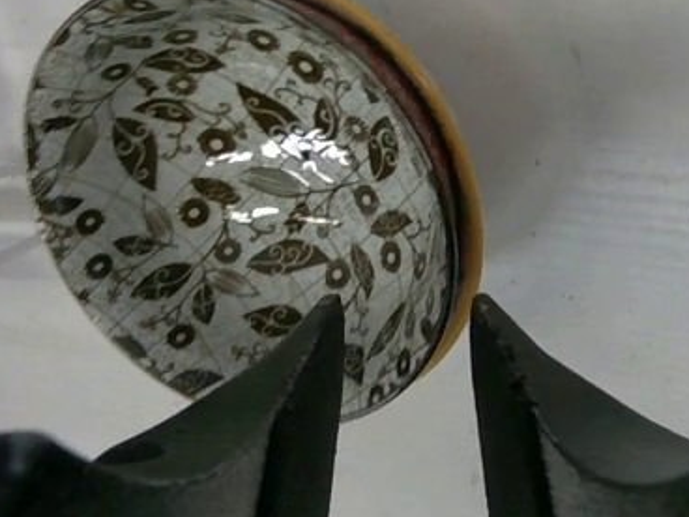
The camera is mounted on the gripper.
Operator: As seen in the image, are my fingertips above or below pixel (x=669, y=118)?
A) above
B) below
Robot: B)
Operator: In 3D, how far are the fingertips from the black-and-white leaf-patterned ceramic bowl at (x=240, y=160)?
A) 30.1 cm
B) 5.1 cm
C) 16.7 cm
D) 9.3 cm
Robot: D)
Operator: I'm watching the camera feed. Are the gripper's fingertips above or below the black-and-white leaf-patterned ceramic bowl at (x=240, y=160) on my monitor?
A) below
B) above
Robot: A)
